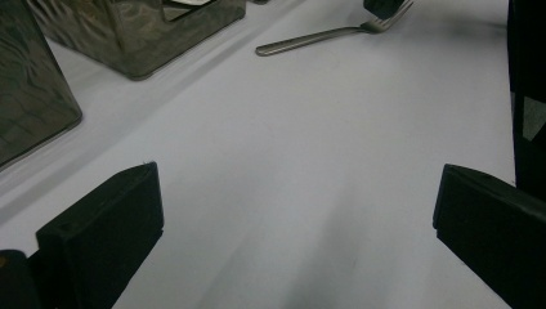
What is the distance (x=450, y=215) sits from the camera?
0.251 feet

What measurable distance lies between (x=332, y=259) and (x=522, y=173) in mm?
160

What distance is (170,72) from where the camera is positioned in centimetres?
22.2

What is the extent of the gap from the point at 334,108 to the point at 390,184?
0.073m

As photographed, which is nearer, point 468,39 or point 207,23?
point 207,23

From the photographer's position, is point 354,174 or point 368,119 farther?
point 368,119

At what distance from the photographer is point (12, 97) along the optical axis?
0.140 m

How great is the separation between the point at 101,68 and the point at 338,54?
8.04 inches

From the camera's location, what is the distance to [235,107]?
0.205 m

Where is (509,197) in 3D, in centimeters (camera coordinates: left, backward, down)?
(-5.4, -6.3, 1.0)

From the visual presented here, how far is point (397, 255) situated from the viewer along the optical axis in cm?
14.8

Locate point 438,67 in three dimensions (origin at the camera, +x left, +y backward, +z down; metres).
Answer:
(-0.162, -0.271, -0.085)

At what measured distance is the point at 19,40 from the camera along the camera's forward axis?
13.2cm

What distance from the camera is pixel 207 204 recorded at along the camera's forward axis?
0.154 meters

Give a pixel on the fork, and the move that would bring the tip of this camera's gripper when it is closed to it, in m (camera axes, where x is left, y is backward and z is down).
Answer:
(322,39), offset (-0.040, -0.165, -0.123)

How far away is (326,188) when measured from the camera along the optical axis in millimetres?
169

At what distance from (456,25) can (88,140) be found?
1.330ft

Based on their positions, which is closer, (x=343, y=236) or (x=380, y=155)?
(x=343, y=236)
